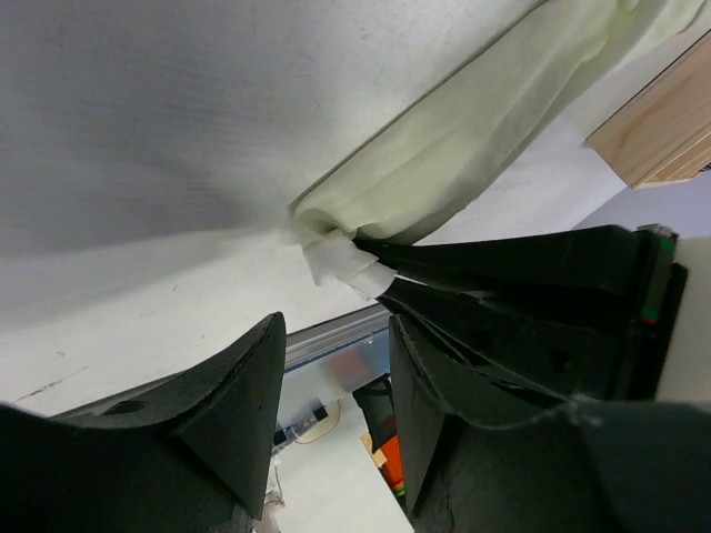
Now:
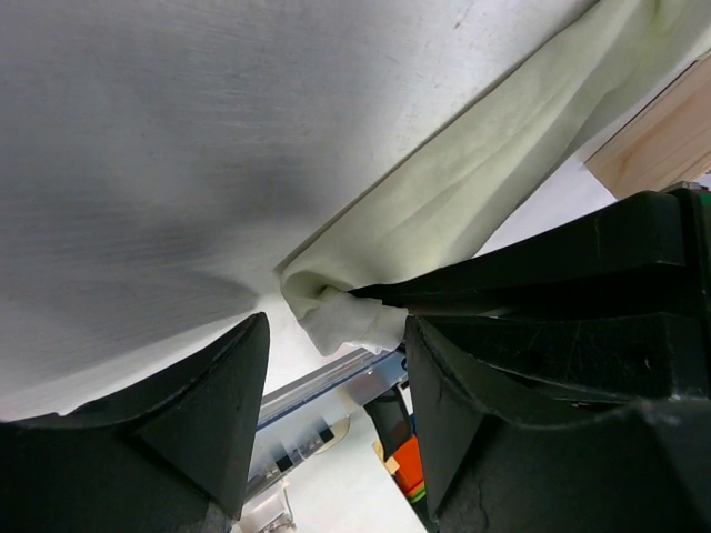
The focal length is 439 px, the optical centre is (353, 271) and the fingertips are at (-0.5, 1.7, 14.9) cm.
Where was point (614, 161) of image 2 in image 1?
[616, 136]
